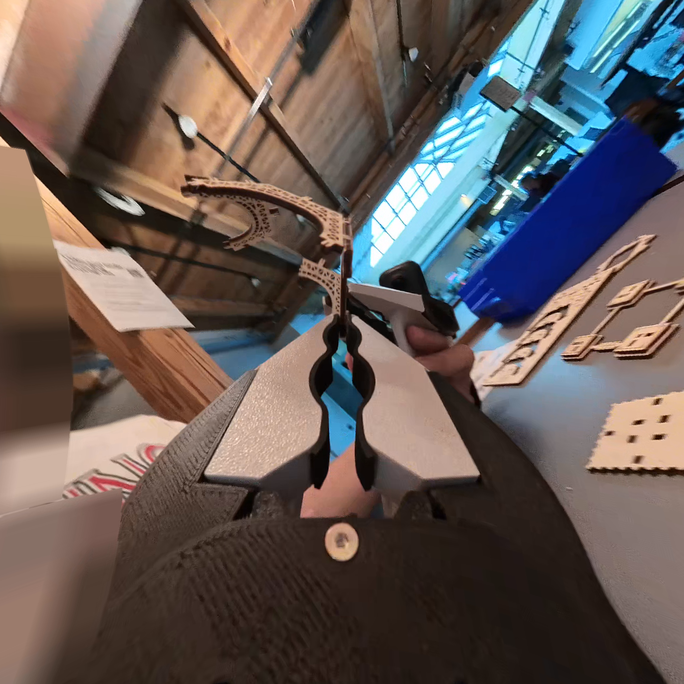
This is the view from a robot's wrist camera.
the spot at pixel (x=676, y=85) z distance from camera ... 95.4 inches
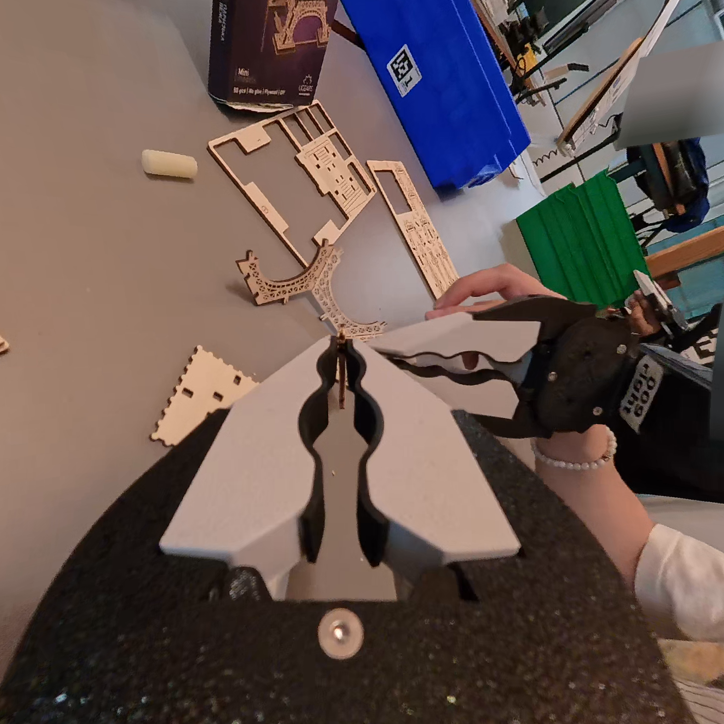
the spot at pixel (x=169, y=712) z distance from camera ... 1.6 inches
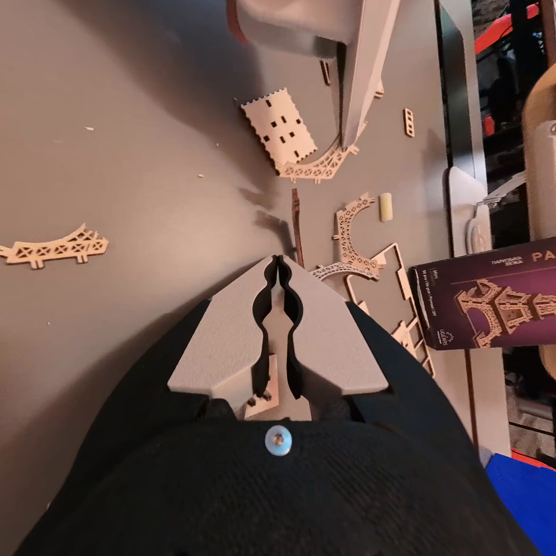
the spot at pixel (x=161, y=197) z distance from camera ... 4.7 inches
